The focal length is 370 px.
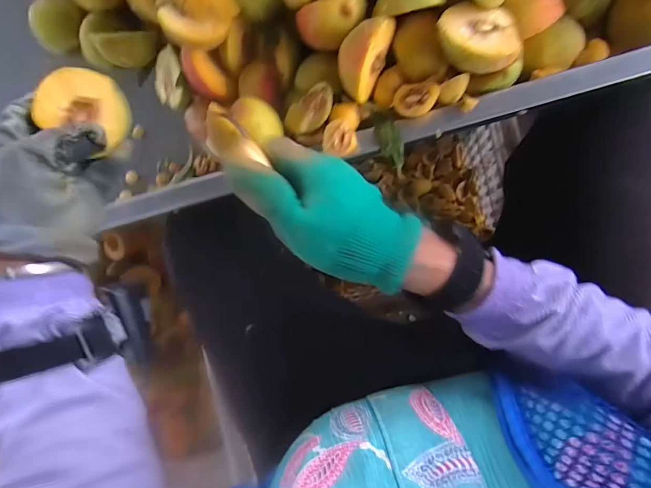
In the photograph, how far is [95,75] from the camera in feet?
1.007

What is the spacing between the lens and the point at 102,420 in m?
0.257

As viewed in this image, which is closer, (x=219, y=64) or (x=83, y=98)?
(x=83, y=98)

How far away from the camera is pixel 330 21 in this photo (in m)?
0.301

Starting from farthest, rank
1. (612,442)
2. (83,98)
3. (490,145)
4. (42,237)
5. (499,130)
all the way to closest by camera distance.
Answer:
(490,145) > (499,130) > (83,98) > (42,237) > (612,442)

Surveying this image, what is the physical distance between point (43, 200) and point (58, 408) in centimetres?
13.9

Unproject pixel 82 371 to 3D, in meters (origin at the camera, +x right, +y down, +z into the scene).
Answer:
(-0.169, 0.089, 0.268)

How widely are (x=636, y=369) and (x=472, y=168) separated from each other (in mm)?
496

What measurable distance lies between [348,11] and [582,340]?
0.289 m

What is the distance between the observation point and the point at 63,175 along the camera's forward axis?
281 mm

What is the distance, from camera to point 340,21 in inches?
11.79

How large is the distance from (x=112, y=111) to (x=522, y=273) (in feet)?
1.105

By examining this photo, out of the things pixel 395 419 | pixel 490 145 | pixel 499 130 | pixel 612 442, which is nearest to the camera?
pixel 612 442

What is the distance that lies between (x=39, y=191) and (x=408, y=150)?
603 millimetres

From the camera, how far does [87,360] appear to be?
27.4 cm

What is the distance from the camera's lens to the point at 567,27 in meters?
0.313

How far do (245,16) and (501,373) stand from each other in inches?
14.06

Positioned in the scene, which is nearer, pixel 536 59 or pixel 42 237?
pixel 42 237

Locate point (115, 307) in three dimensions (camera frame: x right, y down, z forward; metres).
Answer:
(-0.173, 0.053, 0.316)

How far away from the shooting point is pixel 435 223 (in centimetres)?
65.1

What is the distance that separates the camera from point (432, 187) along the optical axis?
67.2 centimetres

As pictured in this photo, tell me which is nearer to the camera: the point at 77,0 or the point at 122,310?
the point at 122,310

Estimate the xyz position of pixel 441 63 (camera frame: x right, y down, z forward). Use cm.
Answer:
(9.9, -15.4, 31.3)
